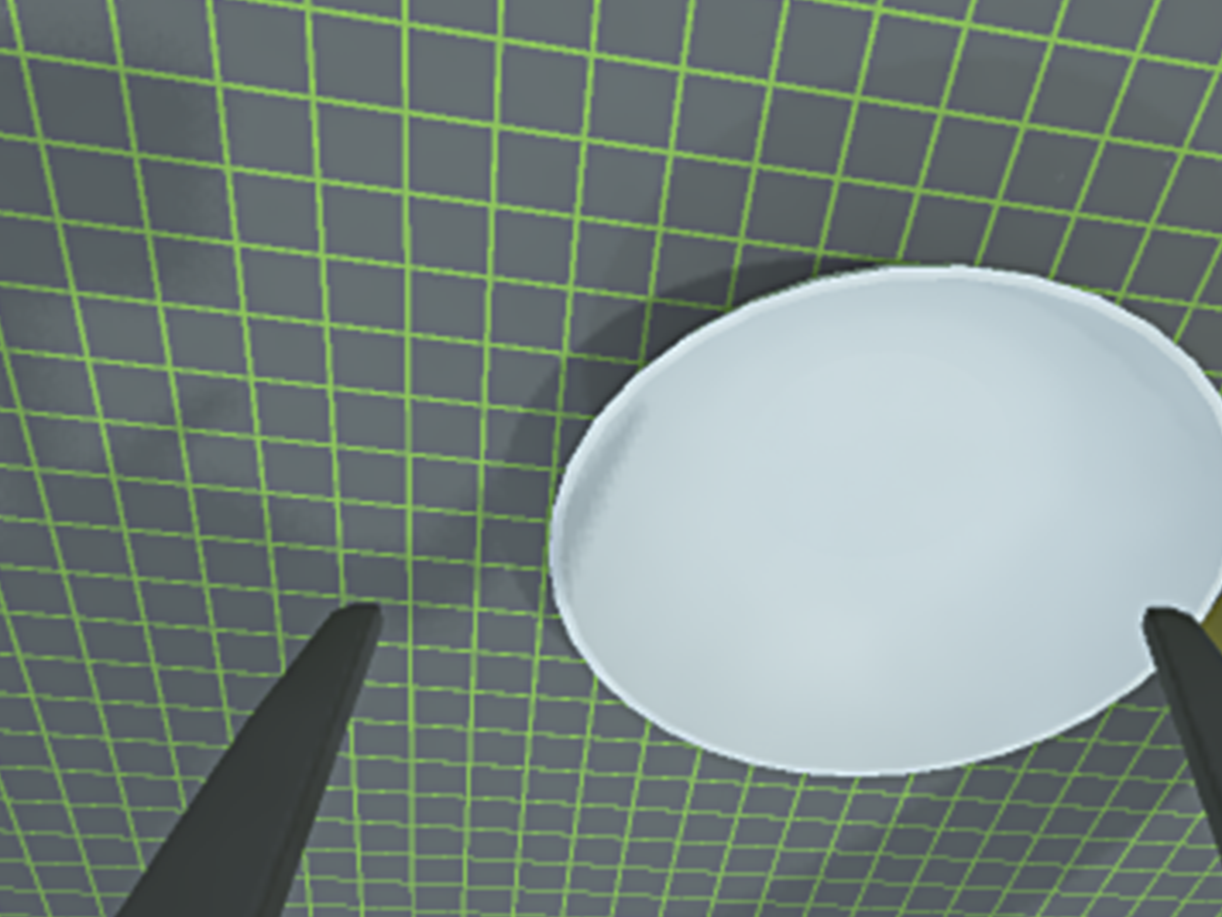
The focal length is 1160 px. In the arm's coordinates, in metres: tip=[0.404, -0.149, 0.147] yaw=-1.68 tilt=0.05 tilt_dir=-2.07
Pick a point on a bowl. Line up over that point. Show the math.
Bowl: pixel (894, 520)
Spot straight below the gripper: (727, 37)
Gap right in the picture ≈ 0.050 m
Gap up in the picture ≈ -0.151 m
Picture right, in the arm's axes = (cos(yaw), sin(yaw)) = (cos(-1.68), sin(-1.68)) = (-0.109, -0.994)
Picture up, in the arm's axes = (-sin(yaw), cos(yaw)) = (0.994, -0.109)
Move = gap right × picture right + gap up × picture up = 0.050 × (-0.109, -0.994) + (-0.151) × (0.994, -0.109) = (-0.156, -0.033) m
Goal = tip + move = (0.404, -0.149) + (-0.156, -0.033) = (0.248, -0.182) m
Length of the move = √((-0.156)² + (-0.033)²) = 0.159 m
Lined up to begin with (within 0.02 m)? 0.159 ≥ 0.02, so no
